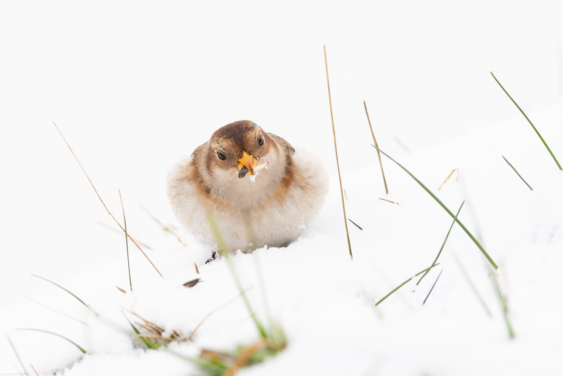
(1) In this photo, does the bird lie less than 550 millimeters from the point the shot was taken from?
Solution: Yes.
(2) From the camera's viewpoint, is pixel (201, 198) closer in than pixel (174, 304)?
Solution: No.
(3) Give me the depth of pixel (306, 159). Report lengths in millimetres.
Solution: 259 millimeters.
(4) What depth would a depth sensor at the camera report for pixel (177, 174), in millimetres?
Solution: 257 millimeters.
